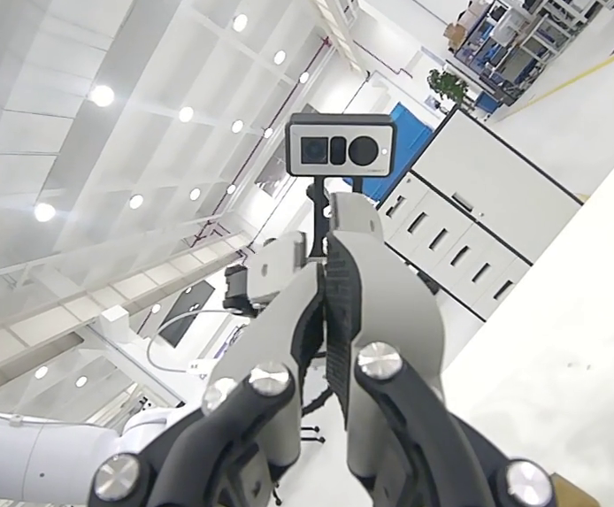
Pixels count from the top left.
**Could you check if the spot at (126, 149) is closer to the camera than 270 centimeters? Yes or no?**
No.

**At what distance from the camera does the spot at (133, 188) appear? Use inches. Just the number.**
192.3

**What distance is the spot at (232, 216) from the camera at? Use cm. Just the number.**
646.1

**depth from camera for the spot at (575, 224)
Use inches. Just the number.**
19.4

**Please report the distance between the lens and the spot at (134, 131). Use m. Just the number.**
4.322

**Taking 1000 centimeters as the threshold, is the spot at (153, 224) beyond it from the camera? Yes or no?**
No.

